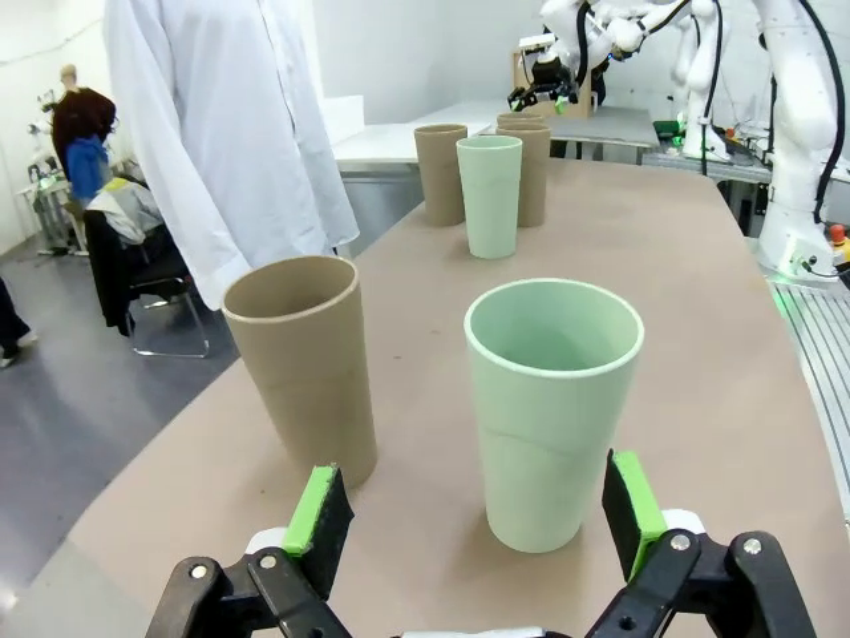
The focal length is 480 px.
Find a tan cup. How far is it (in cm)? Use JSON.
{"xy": [326, 428], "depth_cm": 30.8}
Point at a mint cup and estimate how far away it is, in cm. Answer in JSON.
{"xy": [555, 344], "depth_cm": 28.1}
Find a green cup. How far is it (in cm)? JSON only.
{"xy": [492, 158], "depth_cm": 57.6}
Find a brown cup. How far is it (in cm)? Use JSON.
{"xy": [535, 136], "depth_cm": 66.9}
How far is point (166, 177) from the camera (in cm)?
63.3
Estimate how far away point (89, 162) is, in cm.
272.5
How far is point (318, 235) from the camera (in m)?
0.877
